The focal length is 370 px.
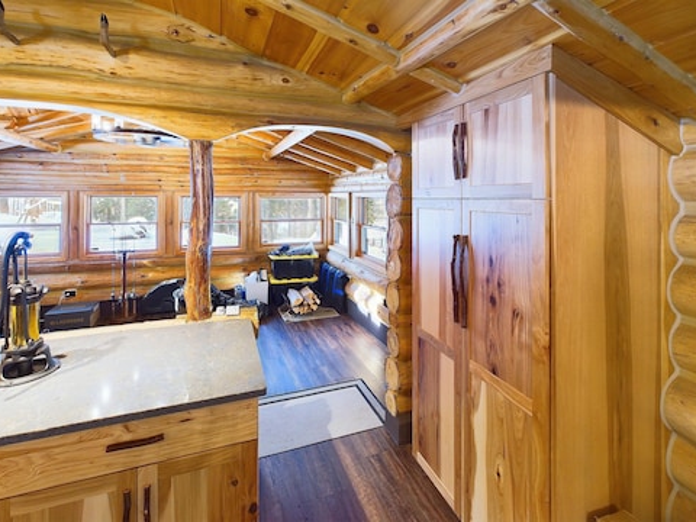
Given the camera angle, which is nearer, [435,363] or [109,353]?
[109,353]

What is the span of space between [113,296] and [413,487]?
537 centimetres

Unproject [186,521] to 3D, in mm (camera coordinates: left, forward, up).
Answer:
(568, 1271, -912)

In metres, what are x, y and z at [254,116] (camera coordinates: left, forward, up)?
(0.58, 2.24, 0.89)

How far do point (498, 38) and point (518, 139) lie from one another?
1.31 feet

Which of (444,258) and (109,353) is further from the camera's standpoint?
(444,258)

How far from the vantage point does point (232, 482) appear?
1.33 m

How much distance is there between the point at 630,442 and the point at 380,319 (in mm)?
3226

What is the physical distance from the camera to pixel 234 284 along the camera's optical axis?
643 centimetres

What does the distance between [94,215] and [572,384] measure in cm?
659

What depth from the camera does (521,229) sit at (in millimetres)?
1559

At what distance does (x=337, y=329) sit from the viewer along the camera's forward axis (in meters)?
5.20

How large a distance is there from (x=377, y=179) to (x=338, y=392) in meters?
2.79

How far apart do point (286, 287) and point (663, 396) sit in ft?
17.5

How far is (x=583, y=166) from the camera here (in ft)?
4.82

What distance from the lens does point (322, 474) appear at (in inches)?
94.0

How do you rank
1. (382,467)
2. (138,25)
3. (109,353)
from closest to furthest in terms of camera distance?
1. (109,353)
2. (138,25)
3. (382,467)

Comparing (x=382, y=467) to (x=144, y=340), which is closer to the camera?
(x=144, y=340)

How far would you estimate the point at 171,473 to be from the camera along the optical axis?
4.09ft

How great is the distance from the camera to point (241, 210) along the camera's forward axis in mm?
6508

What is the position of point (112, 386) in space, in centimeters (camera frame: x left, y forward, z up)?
(87, 133, -46)

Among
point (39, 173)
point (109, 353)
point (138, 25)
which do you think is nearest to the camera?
point (109, 353)

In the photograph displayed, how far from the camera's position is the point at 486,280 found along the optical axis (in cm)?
177
